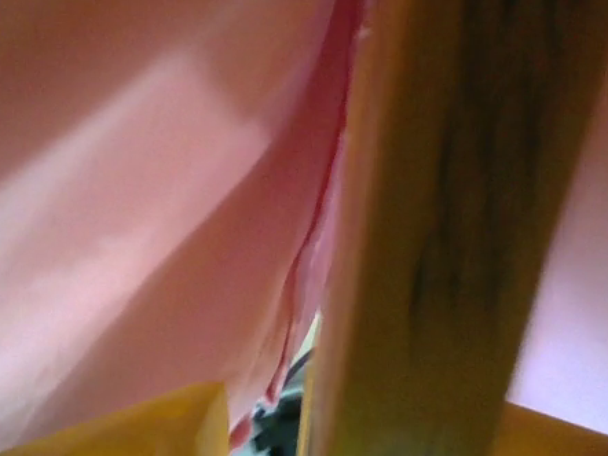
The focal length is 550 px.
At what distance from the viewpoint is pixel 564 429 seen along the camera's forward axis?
7.1cm

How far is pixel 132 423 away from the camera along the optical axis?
0.246 feet

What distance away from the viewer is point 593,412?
24.8cm

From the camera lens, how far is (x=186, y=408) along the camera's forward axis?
7.9 cm

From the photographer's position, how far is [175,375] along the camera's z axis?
19.2 centimetres

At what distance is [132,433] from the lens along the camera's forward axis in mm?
73

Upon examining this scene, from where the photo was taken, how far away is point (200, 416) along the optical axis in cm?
7.7
